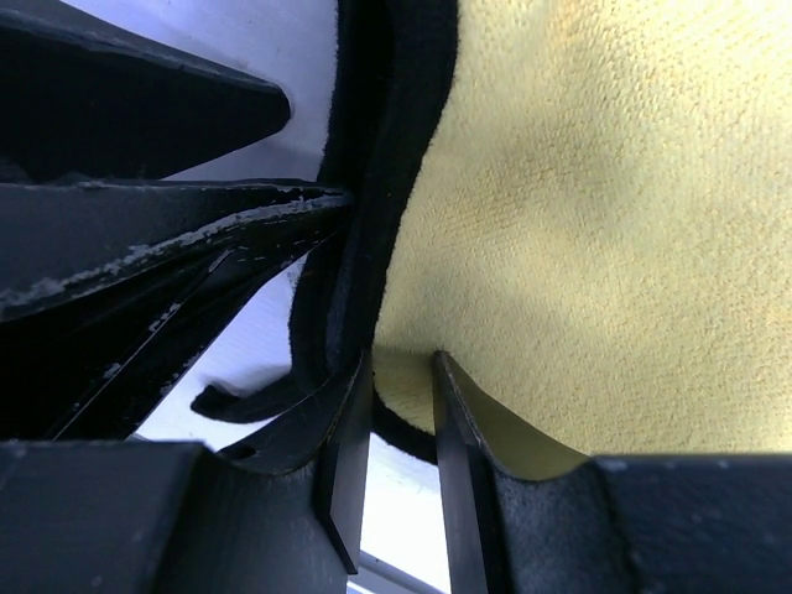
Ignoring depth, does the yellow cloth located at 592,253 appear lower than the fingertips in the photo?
No.
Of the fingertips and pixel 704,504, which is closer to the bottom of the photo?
Pixel 704,504.
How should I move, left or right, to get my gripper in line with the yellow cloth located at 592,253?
Right.
